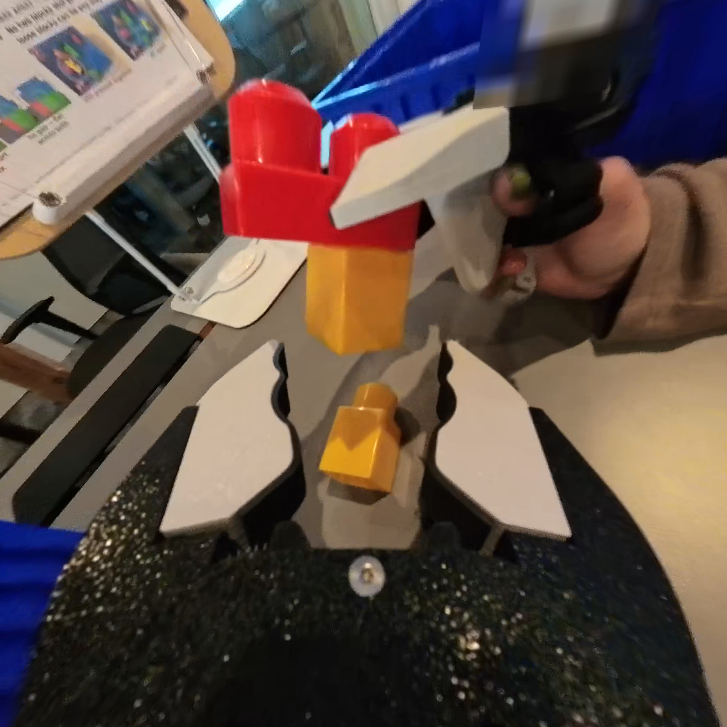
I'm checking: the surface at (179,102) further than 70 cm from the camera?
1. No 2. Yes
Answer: 1. No
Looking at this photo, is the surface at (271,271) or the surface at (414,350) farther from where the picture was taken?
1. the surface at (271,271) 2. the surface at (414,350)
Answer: 1. the surface at (271,271)
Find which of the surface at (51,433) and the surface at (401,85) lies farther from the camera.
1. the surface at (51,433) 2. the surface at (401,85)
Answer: 1. the surface at (51,433)
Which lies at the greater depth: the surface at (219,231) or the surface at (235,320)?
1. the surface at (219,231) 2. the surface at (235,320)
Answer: 1. the surface at (219,231)
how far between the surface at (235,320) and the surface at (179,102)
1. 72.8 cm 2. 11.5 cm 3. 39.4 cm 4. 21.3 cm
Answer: 4. 21.3 cm
